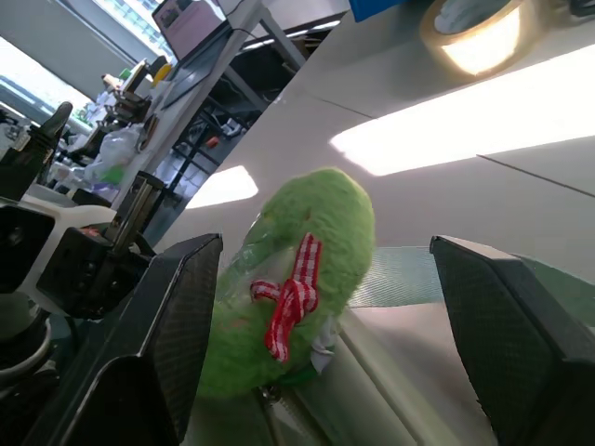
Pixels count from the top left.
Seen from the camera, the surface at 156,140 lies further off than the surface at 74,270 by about 921 mm.
